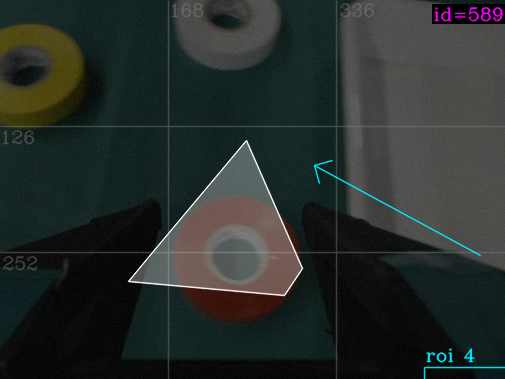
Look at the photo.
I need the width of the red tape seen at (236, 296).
Around 0.07 m across.

